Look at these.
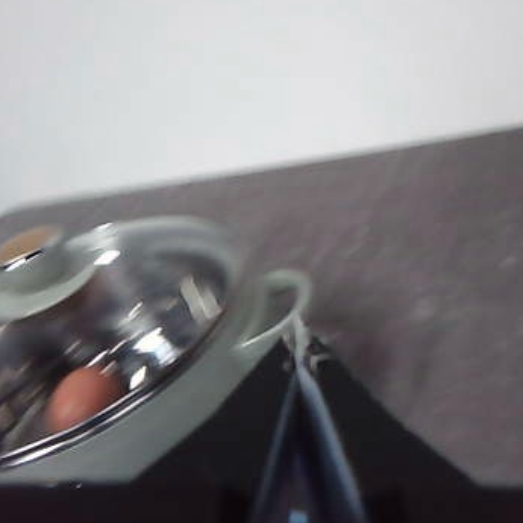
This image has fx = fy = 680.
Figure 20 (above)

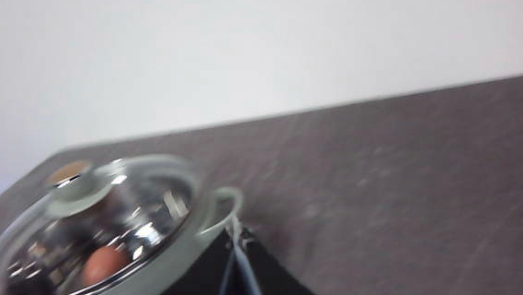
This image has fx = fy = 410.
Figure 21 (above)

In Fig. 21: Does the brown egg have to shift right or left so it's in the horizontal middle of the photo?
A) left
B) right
B) right
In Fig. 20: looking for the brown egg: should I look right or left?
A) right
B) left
B) left
